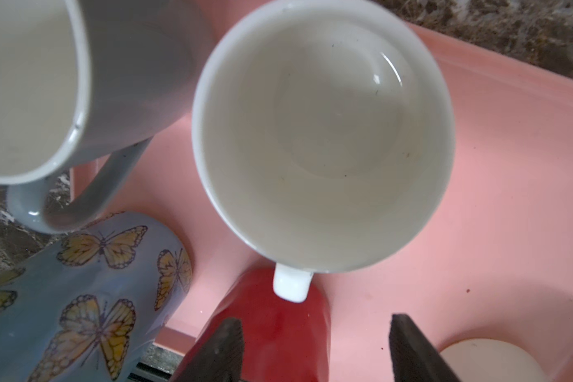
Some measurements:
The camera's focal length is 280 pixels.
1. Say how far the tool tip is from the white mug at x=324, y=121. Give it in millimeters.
102
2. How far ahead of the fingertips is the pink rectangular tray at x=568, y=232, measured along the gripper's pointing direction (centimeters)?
7.2
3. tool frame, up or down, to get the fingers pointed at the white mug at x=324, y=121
up
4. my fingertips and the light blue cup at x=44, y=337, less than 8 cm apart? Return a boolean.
false
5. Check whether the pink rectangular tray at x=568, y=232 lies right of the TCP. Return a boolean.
true
